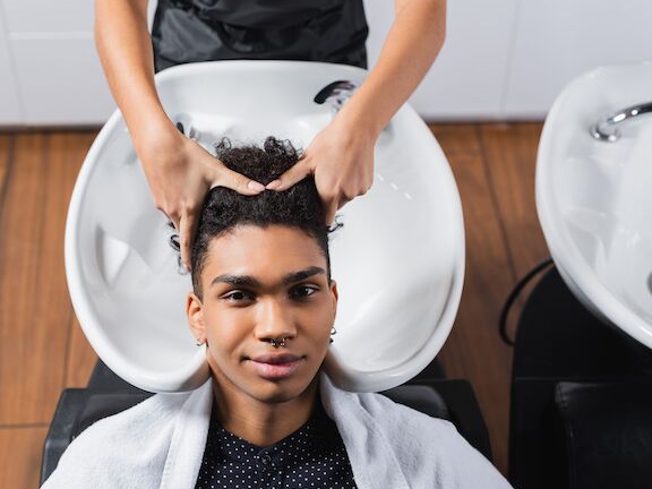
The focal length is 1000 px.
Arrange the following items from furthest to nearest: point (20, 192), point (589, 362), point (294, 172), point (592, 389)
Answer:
point (20, 192) > point (589, 362) > point (592, 389) > point (294, 172)

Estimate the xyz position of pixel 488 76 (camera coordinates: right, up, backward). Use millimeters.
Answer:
(399, 413, -2461)

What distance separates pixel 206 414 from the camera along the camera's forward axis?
1.27 meters

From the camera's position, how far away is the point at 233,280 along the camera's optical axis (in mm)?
1136

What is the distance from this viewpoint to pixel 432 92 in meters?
2.50

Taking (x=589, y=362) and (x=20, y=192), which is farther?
(x=20, y=192)

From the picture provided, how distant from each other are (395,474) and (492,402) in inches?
33.1

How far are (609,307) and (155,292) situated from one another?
62cm

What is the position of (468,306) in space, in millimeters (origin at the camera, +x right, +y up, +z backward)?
(320, -139, -2260)

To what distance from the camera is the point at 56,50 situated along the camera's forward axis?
7.69 feet

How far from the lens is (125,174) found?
1454 millimetres

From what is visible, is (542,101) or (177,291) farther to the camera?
(542,101)

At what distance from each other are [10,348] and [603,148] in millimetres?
1305

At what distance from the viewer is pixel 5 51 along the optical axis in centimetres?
234

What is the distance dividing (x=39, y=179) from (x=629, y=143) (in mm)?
1492

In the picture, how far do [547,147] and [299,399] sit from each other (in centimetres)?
54

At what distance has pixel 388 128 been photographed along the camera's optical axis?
1.52 m

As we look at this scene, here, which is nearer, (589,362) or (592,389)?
(592,389)

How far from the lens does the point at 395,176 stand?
4.92 ft

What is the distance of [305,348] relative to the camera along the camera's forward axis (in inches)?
45.3

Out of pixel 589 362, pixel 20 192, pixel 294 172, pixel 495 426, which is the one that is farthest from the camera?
pixel 20 192

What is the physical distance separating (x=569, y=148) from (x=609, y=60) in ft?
3.35

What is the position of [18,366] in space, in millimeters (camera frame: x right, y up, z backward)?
(-645, -255, -2117)
